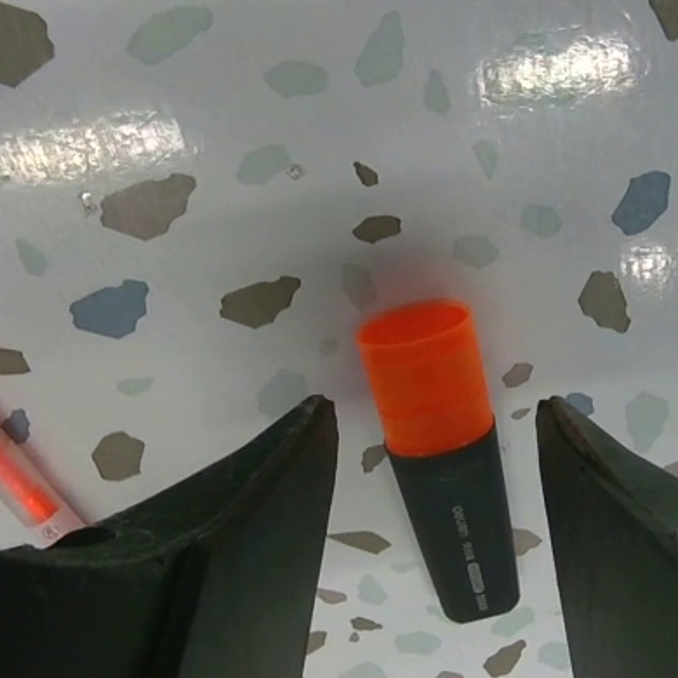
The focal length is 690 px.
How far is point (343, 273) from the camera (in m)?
0.154
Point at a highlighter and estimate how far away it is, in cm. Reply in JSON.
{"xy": [419, 350], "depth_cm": 14.8}
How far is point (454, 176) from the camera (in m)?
0.146
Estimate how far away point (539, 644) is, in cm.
23.3
